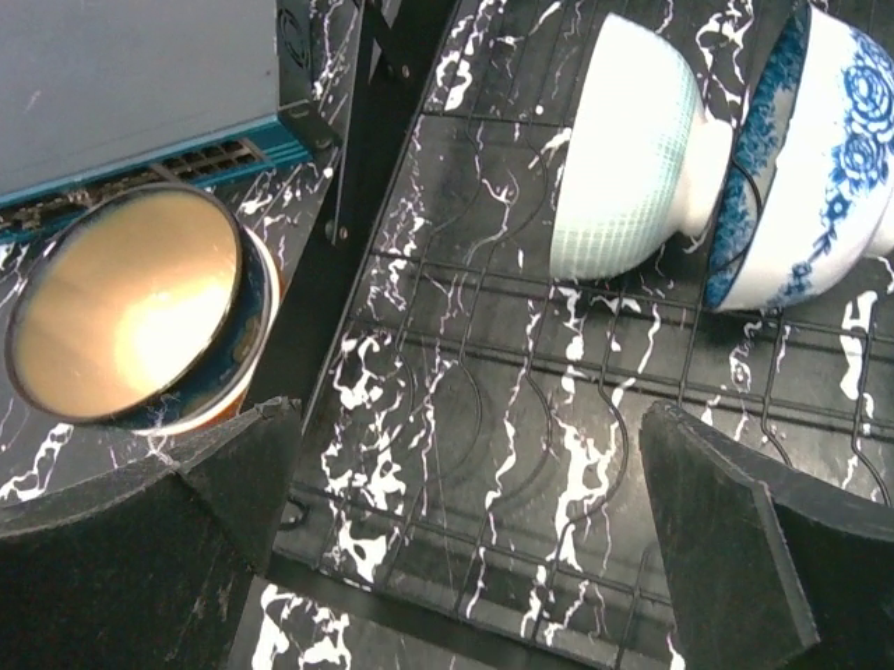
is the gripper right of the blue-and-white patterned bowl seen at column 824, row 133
No
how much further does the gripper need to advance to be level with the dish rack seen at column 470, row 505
Something like 4.8 cm.
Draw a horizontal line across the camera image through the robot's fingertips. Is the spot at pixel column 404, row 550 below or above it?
The spot at pixel column 404, row 550 appears below the robot's fingertips in the camera image.
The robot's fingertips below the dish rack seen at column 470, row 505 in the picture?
No.
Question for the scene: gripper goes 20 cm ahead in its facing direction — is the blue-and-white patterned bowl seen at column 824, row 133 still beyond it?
No
